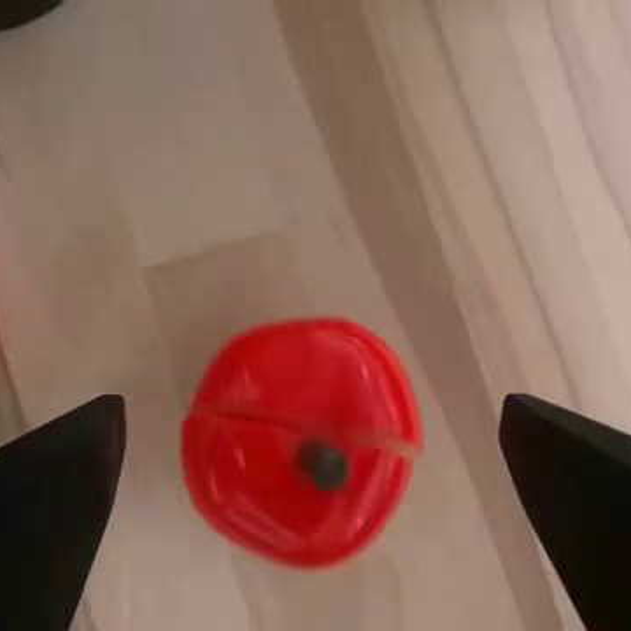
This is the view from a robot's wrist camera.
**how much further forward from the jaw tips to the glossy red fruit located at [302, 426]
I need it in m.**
~0.011 metres

